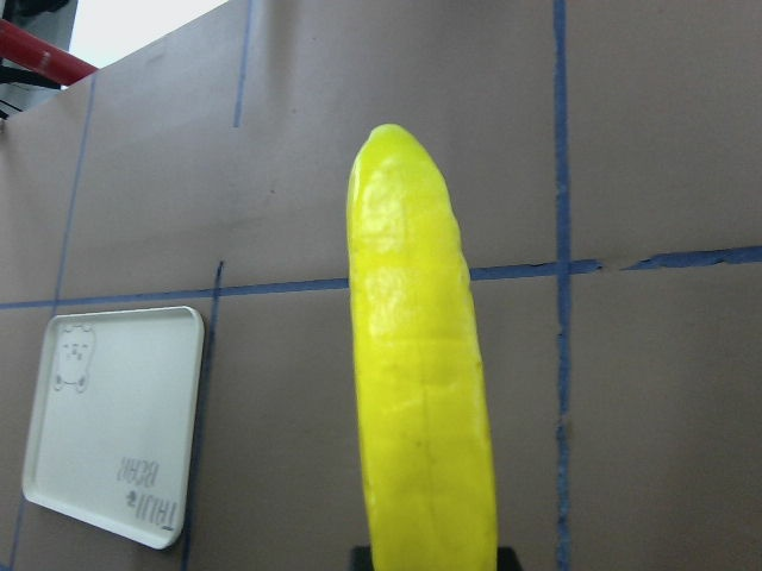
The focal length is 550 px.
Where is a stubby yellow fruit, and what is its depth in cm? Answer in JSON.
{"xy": [422, 405], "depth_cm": 12.1}
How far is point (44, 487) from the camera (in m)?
0.812
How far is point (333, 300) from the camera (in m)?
0.541
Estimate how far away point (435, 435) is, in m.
0.119
